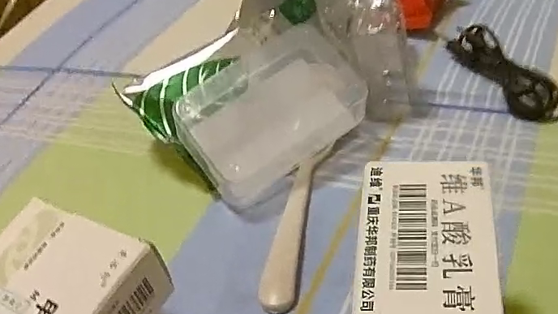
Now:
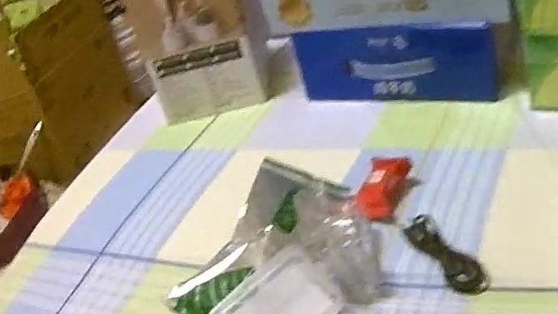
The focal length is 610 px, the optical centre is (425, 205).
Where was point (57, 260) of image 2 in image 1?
[4, 79]
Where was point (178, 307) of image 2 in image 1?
[134, 105]
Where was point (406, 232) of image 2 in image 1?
[453, 45]
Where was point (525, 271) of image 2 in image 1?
out of view
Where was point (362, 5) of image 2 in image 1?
out of view
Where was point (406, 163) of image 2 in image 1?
out of view
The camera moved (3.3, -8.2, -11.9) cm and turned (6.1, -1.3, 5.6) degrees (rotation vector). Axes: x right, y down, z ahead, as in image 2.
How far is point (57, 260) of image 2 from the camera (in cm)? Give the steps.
In image 1: (4, 79)
Lens distortion: too large to triangulate
Estimated depth ≈ 54.2 cm
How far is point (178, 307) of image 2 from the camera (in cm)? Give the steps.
In image 1: (134, 105)
Lens distortion: too large to triangulate
Estimated depth ≈ 42.1 cm
